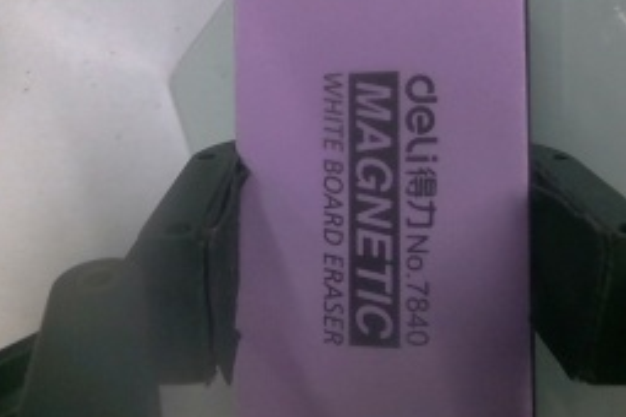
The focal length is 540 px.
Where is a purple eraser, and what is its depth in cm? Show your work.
Location: (384, 359)
Opposite edges: (244, 160), (526, 160)
Span in pixels = 526 - 244 = 282 px
Physical span ≈ 4.6 cm
Depth = focal length * physical span / span in pixels = 540 * 4.6 / 282 = 8.8 cm
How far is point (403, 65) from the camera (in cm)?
8.5
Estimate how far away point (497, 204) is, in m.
0.08
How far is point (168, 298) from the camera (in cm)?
7.1
